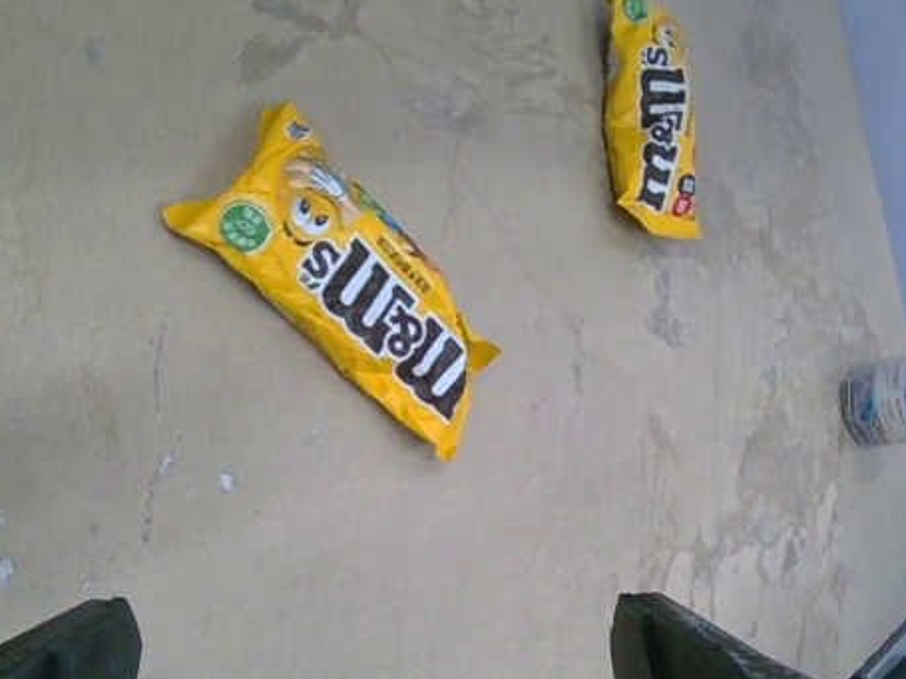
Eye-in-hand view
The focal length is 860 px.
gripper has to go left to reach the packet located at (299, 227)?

Yes

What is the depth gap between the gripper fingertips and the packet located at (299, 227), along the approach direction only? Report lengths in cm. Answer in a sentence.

In the pointing direction, the distance still to close between the jaws and the packet located at (299, 227) is 16.0 centimetres.

